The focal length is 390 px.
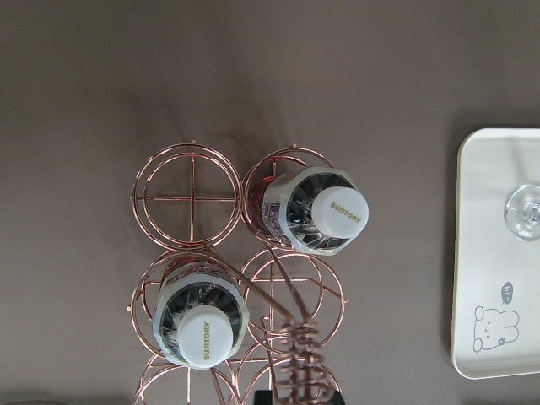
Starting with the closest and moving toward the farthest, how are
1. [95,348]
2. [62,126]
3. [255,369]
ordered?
[62,126] → [95,348] → [255,369]

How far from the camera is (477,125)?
46.8 cm

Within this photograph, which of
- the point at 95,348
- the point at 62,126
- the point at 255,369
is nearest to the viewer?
the point at 62,126

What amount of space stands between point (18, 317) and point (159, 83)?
289mm

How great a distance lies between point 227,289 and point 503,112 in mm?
413

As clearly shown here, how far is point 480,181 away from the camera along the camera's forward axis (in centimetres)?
47.5

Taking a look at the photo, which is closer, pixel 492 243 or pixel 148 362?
pixel 148 362

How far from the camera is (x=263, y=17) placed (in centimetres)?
42.1

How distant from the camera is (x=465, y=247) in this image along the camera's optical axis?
481mm

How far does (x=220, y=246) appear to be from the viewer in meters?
0.438

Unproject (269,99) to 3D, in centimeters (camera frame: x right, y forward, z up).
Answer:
(-0.1, 43.0, 11.6)

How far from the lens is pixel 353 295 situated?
0.467 metres

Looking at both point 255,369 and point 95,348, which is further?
point 255,369

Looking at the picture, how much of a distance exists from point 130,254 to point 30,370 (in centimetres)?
16.5

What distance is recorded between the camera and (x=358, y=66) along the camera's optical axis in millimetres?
441

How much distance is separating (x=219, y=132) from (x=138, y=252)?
158 mm

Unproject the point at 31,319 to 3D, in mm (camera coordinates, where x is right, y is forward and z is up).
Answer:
(-254, 416, -122)

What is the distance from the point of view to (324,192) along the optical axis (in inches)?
8.91

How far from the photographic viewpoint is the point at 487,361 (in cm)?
49.9

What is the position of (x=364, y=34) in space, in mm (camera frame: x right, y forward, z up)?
(104, 438, 191)

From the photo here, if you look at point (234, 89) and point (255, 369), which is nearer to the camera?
point (234, 89)

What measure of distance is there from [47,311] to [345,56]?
42.6cm

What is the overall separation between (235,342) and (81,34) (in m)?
0.346
